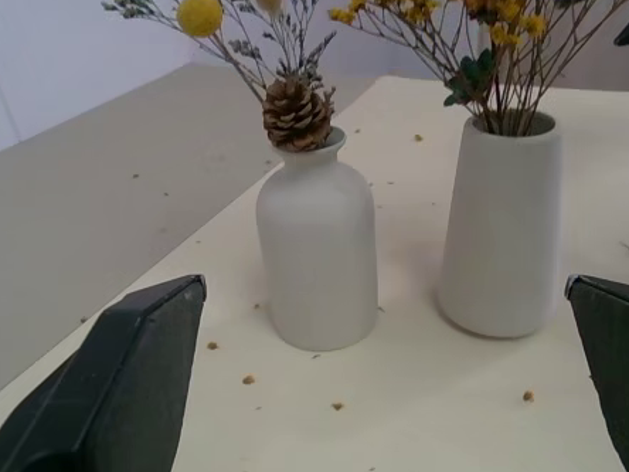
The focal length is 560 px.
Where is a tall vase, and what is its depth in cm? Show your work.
Position in the image: (316, 204)
Endpoints: (260, 249), (374, 233)
Span in the image = √((374 − 260)² + (249 − 233)²) = 115 px
Actual span ≈ 7.3 cm
Depth = focal length × actual span / span in the image = 560 × 7.3 / 115 = 35.5 cm
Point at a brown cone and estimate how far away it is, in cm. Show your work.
Position in the image: (296, 112)
Endpoints: (298, 78), (298, 150)
Span in the image = 150 − 78 = 72 px
Actual span ≈ 4.0 cm
Depth = focal length × actual span / span in the image = 560 × 4.0 / 72 = 31.1 cm
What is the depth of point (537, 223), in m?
0.330
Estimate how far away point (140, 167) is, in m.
0.637
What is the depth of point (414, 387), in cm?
34.8
